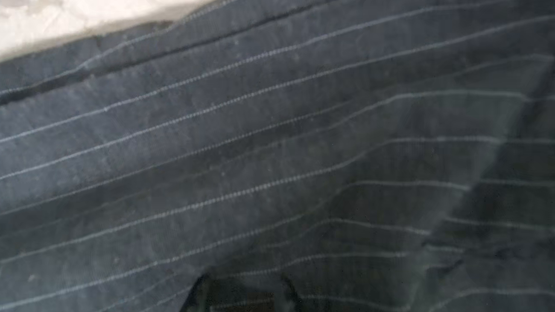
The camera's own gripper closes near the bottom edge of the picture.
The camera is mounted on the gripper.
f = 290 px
(1) Is the robot's tool lined up with the fabric seen at (436,65), allowing 2 in of error?
Solution: no
(2) How far is the fabric seen at (436,65) beyond where the jaws currently end, along the gripper axis? In inches, please. Leave out the unit.
Solution: 1.0
